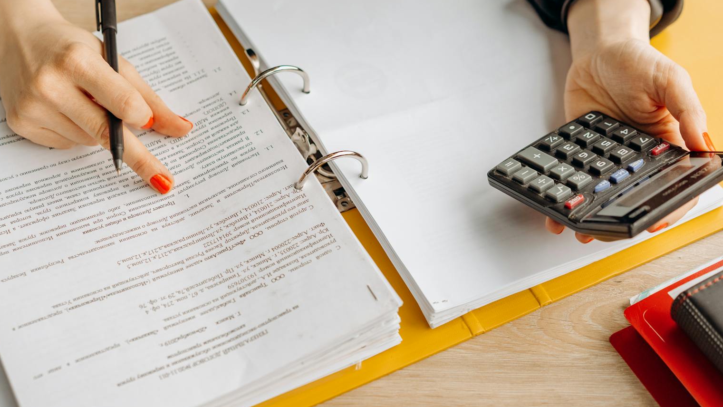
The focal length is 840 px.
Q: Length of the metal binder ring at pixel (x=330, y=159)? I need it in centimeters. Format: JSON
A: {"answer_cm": 4.9}
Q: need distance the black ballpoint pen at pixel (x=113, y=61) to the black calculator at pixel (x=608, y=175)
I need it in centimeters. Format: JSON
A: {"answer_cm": 33.4}
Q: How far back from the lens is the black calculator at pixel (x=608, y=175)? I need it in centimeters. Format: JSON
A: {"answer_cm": 52.5}
